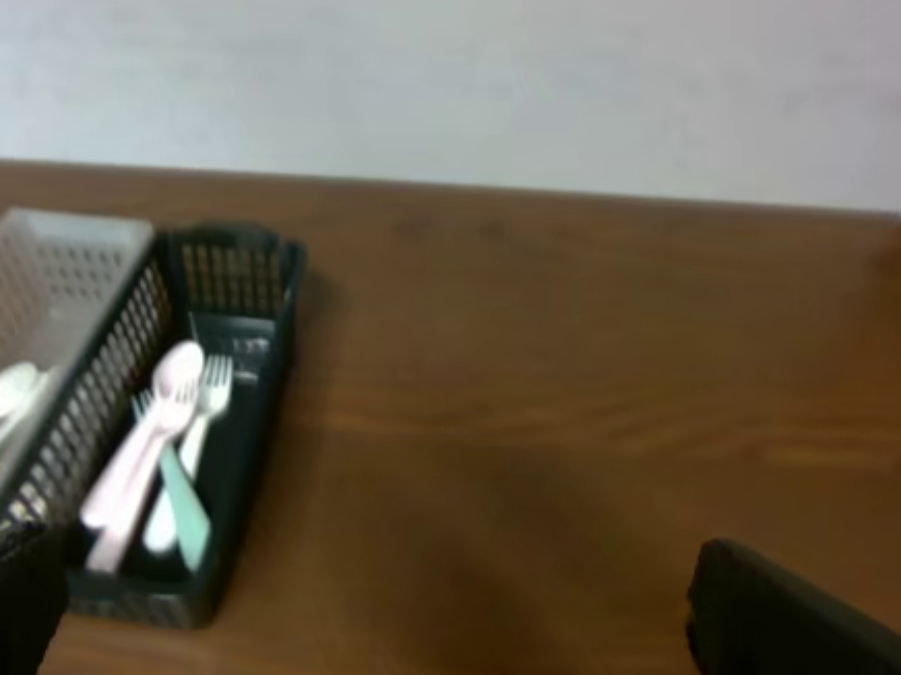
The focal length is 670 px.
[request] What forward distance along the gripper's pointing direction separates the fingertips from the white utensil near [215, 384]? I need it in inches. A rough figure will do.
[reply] Around 15 inches to go.
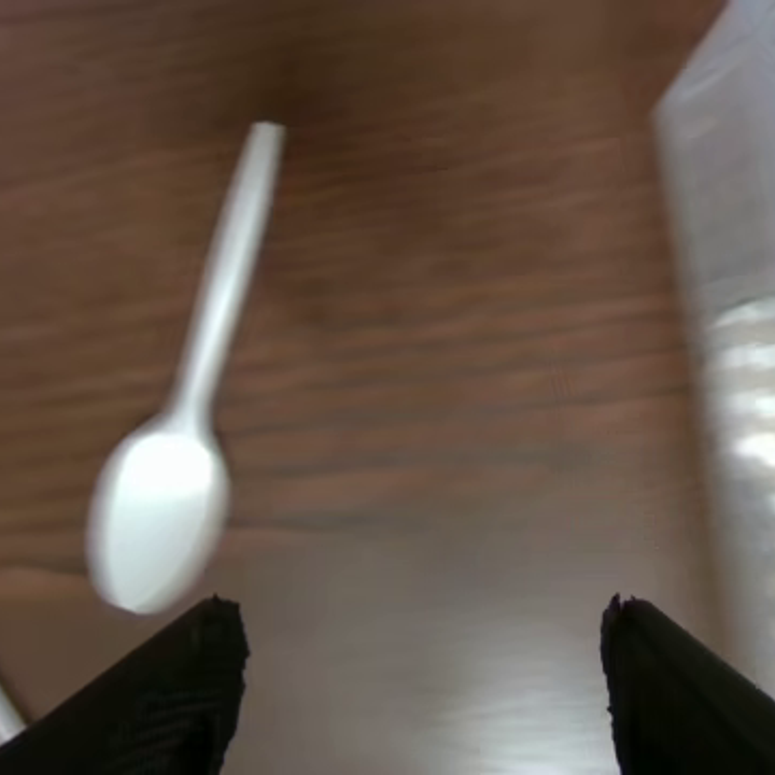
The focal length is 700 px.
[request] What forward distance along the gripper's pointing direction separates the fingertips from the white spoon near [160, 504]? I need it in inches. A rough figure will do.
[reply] Around 5 inches to go.
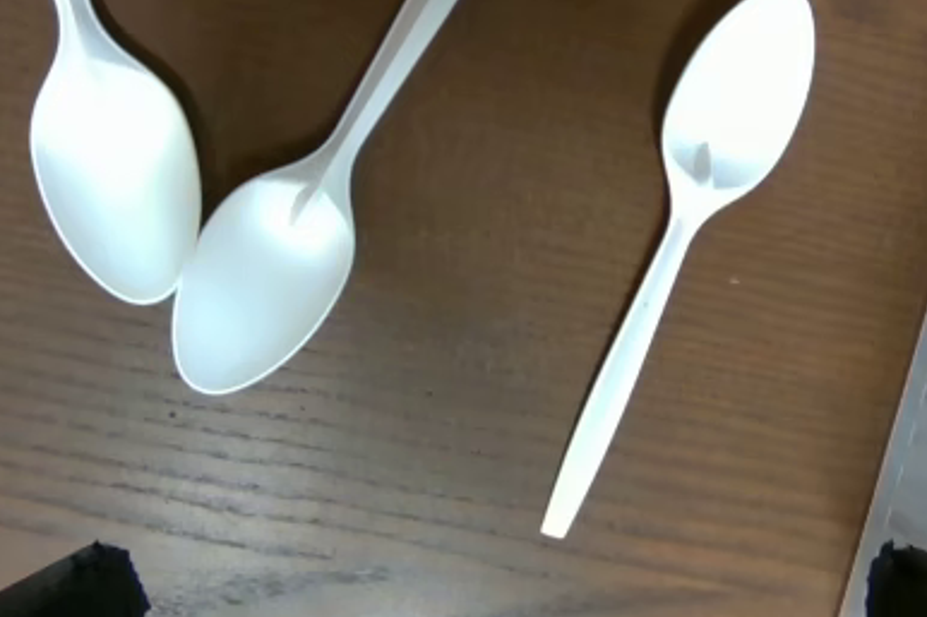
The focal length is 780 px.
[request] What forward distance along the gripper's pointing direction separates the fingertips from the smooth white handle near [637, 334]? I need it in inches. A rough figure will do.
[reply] Around 5 inches to go.
